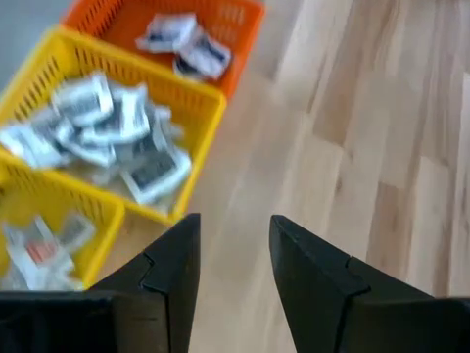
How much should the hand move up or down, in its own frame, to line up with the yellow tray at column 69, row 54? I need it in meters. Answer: 0.064 meters up
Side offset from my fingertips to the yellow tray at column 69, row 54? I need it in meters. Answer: 0.130 meters left
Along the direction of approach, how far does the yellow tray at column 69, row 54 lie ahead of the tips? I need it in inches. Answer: 7.5 inches
